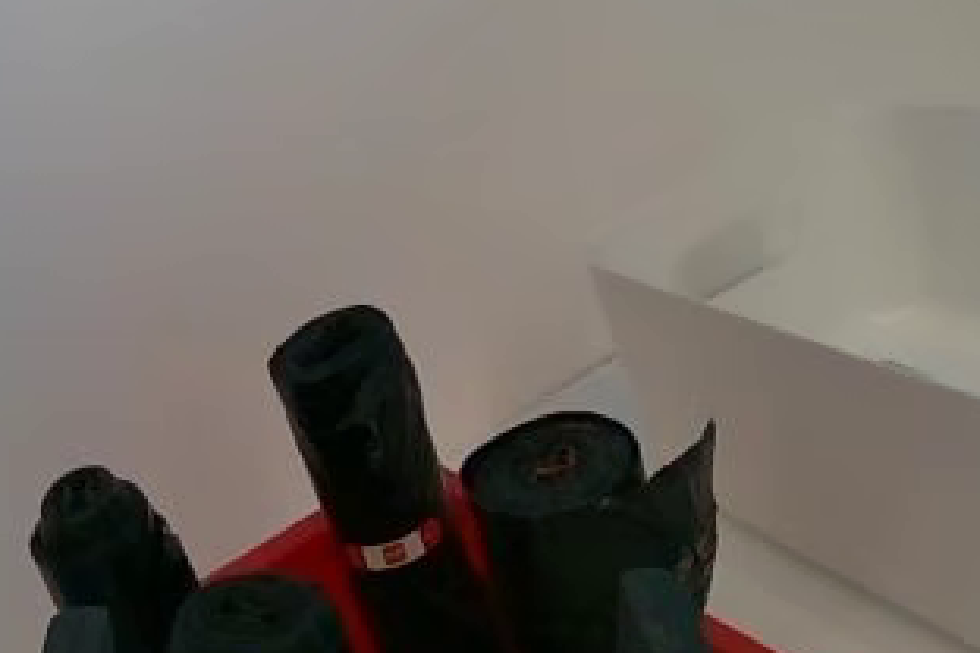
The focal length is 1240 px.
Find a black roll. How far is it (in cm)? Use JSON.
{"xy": [343, 375], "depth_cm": 39.4}
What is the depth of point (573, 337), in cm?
66.1
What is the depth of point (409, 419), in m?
0.408
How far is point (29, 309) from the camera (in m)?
0.514
